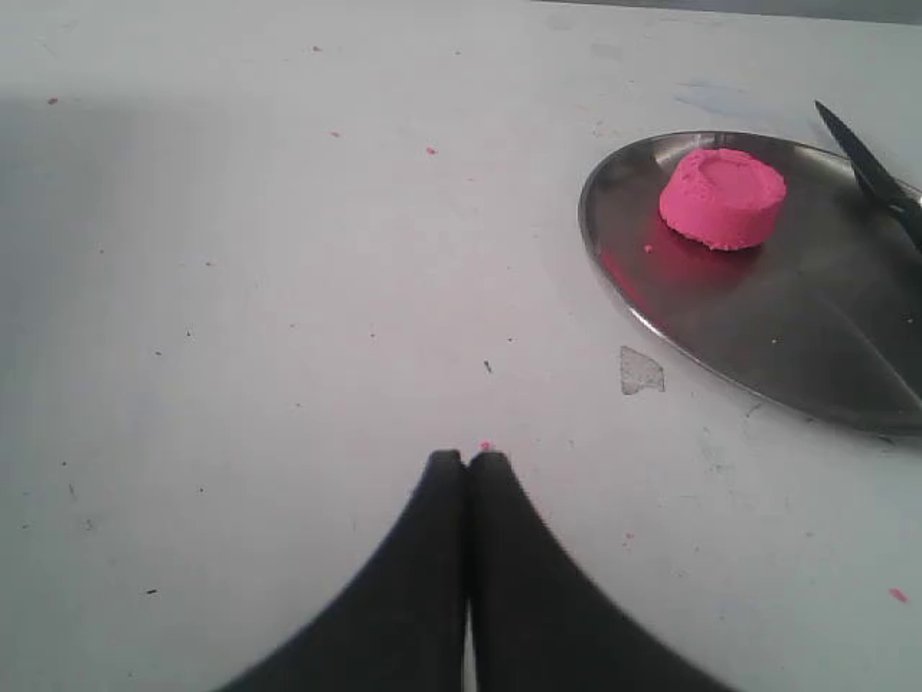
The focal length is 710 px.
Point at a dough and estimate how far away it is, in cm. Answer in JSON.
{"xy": [723, 198], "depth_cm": 39.8}
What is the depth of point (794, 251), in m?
0.422
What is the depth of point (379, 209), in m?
0.402
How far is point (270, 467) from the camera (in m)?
0.270
